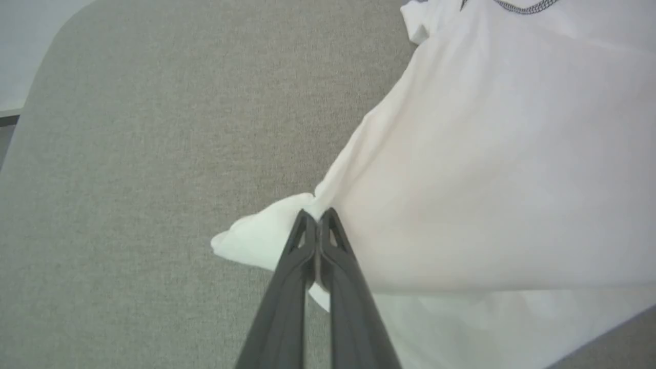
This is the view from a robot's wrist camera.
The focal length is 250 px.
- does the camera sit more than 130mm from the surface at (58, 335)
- yes
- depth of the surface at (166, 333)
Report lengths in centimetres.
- 16cm
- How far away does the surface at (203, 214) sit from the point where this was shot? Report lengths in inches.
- 7in
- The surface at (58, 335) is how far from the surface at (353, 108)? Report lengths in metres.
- 0.26m
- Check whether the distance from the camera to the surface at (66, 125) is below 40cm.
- yes
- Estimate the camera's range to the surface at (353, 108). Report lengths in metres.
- 0.19m
